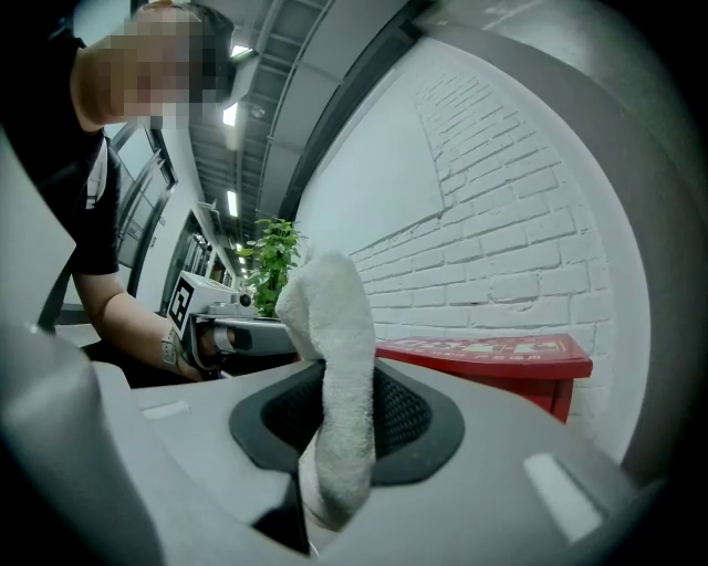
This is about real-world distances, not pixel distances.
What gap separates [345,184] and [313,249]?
711 mm

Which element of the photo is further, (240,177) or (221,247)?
(221,247)

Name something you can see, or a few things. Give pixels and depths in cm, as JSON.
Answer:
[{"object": "cloth", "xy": [331, 331], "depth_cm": 9.5}, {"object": "box", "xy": [487, 352], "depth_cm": 19.3}]

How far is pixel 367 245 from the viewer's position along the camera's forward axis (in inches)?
33.68

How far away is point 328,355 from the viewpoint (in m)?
0.091

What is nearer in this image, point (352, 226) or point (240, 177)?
point (352, 226)

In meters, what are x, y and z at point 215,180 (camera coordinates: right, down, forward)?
(-2.980, -2.074, 2.663)

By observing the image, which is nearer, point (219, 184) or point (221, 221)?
point (219, 184)

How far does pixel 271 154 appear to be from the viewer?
2127mm

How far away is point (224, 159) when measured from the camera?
2.244m

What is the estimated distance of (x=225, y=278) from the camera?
15.277 feet

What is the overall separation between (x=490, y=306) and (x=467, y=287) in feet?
0.266

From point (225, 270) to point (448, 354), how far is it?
20.853 ft

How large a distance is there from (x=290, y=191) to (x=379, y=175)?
286.7 cm

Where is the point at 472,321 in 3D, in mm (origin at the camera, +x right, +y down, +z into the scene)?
(309, 115, 372)

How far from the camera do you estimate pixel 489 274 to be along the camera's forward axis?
0.357 meters

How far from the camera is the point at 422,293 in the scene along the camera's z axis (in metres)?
0.529

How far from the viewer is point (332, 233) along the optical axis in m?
1.307
